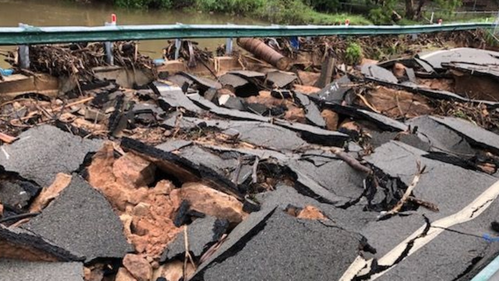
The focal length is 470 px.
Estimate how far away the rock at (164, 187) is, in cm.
448.4
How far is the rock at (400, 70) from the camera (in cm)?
1033.6
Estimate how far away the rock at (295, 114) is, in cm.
753.1
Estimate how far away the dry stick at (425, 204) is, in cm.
467.6
